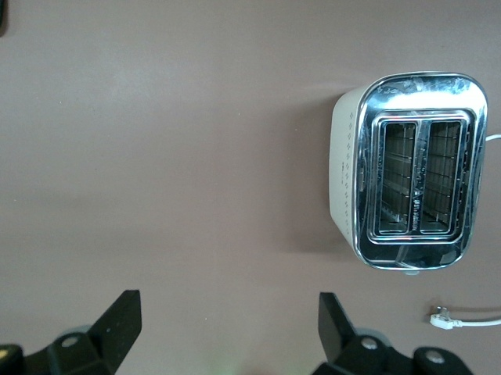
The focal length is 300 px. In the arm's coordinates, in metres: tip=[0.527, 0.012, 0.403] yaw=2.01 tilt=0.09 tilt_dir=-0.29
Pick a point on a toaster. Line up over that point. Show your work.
Toaster: pixel (405, 155)
Where the gripper would land: (257, 180)
Gap right in the image ≈ 0.199 m
Gap up in the image ≈ 0.057 m
Image right, in the arm's axes = (cos(yaw), sin(yaw)) = (cos(2.01), sin(2.01)) = (-0.425, 0.905)
Image up, in the arm's axes = (-sin(yaw), cos(yaw)) = (-0.905, -0.425)
Move = gap right · image right + gap up · image up = 0.199 · (-0.425, 0.905) + 0.057 · (-0.905, -0.425) = (-0.136, 0.156) m
Goal = tip + move = (0.527, 0.012) + (-0.136, 0.156) = (0.391, 0.168) m
Length of the move = √((-0.136)² + 0.156²) = 0.207 m
Lined up to begin with (within 0.02 m)? 0.207 ≥ 0.02, so no
